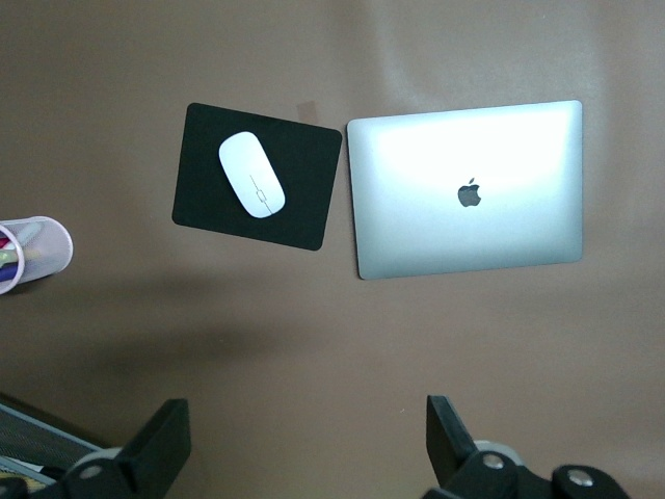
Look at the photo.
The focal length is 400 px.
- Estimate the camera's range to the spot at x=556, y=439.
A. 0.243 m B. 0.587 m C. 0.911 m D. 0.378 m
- B. 0.587 m
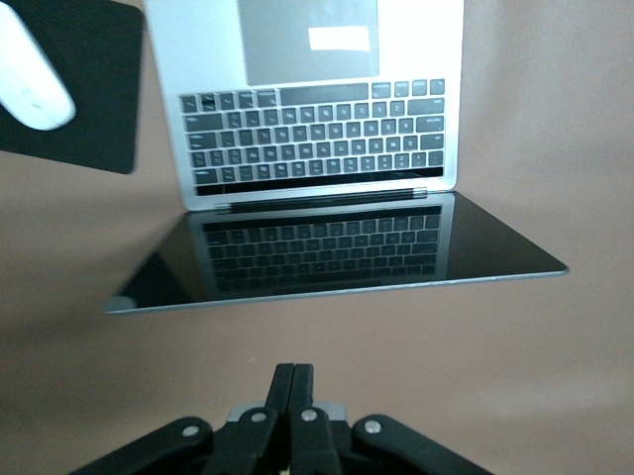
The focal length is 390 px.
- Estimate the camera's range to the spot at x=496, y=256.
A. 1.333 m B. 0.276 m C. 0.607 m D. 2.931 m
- B. 0.276 m
